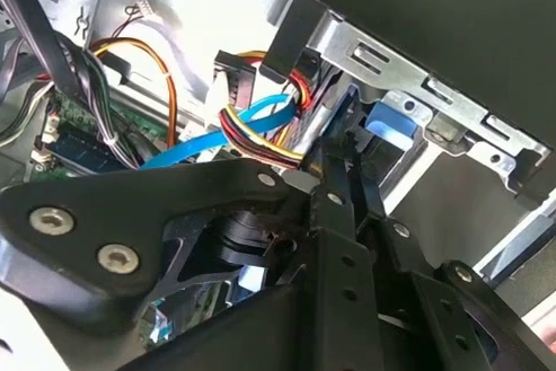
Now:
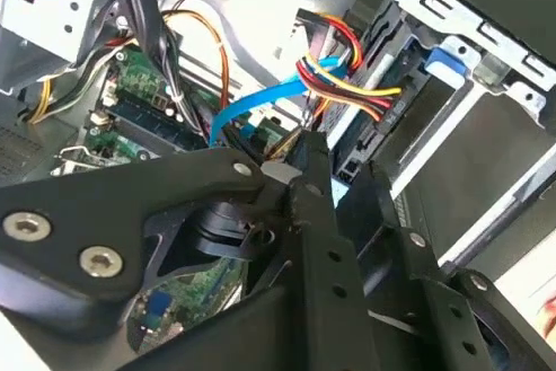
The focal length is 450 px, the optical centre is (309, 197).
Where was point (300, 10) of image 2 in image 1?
[220, 53]
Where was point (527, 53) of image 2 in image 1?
[486, 112]
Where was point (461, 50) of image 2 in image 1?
[408, 105]
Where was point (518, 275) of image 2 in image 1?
hidden
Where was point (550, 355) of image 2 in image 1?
on the gripper
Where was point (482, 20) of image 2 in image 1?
[427, 75]
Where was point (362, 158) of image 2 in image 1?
hidden
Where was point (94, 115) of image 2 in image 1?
[34, 152]
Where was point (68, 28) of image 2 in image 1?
out of view
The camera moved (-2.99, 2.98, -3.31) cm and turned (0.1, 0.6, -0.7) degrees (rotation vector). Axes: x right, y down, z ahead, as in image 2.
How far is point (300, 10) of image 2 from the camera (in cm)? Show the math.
Match in image 1: (220, 53)
Lens distortion: small
Without the rotation = (220, 53) rotated by (-0.1, -0.6, 0.7) degrees = (217, 52)
Shift in x = 217 - 300 = -83 px
Pixels from centre = 217 - 309 = -92 px
Depth = (focal length × move right - pixels from centre × move ahead) / shift = (450 × (-2.99) - (-92) × (-3.31)) / (-83) = (-1345.5 - 304.52) / (-83) = -1650.02 / (-83) = 19.9 cm
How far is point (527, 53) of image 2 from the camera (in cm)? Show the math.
Match in image 1: (486, 112)
Lens distortion: small
Without the rotation = (486, 112) rotated by (-0.1, -0.6, 0.7) degrees = (482, 115)
Shift in y = 115 - 53 = 62 px
Pixels from centre = 115 - 197 = -82 px
Depth = (focal length × move down - pixels from centre × move ahead) / shift = (450 × 2.98 - (-82) × (-3.31)) / 62 = (1341 - 271.42) / 62 = 1069.58 / 62 = 17.3 cm
